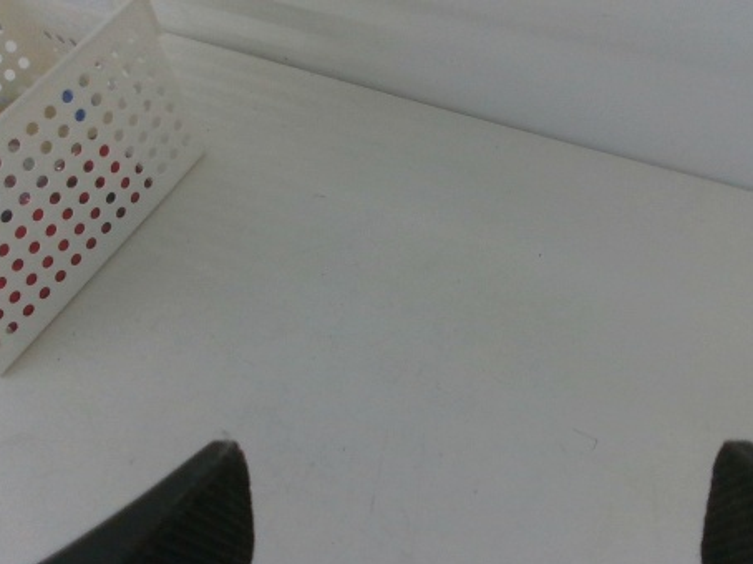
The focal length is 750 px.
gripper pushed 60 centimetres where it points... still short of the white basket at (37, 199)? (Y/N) N
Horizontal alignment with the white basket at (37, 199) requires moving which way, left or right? For the white basket at (37, 199), it's left.
